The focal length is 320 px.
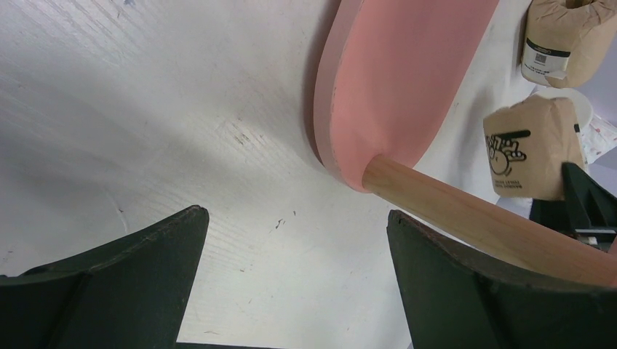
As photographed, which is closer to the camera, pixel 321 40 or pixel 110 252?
pixel 110 252

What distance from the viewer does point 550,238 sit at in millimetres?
167

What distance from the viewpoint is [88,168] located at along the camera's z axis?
0.451 ft

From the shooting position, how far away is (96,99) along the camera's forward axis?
12.9 centimetres

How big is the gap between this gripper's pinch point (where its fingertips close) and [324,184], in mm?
118

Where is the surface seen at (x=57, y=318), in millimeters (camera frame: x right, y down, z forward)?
(-49, 28, 61)

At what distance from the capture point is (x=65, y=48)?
11.6 cm

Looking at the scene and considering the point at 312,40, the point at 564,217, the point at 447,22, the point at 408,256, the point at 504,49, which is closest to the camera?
the point at 408,256

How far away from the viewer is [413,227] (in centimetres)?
11.5

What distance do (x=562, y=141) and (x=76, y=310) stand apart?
0.458 meters

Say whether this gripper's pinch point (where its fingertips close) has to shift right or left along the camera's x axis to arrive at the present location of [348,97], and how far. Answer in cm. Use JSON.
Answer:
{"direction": "right", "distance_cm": 3.2}

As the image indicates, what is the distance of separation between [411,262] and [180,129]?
0.125 m

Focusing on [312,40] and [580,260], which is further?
[312,40]

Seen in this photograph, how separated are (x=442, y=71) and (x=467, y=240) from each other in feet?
0.502

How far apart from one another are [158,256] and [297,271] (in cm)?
20.4

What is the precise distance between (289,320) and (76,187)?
243 millimetres

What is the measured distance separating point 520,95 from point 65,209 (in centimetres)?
70.4

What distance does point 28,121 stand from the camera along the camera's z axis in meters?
0.117

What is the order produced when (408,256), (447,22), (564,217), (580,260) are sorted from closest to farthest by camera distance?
(408,256) → (580,260) → (447,22) → (564,217)

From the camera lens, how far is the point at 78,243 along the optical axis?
0.148 m

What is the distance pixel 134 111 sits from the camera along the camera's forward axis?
0.464ft

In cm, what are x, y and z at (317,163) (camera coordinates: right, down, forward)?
(0.9, -1.2, 24.7)

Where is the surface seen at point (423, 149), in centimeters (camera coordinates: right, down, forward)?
(11.5, -2.8, 30.7)

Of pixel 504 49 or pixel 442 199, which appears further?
pixel 504 49

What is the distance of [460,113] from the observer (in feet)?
1.353

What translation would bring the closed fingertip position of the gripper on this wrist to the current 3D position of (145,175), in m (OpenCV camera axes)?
(-0.076, -0.018, 0.007)

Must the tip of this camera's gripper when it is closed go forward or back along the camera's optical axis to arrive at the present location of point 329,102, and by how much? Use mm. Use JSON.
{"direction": "forward", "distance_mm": 42}
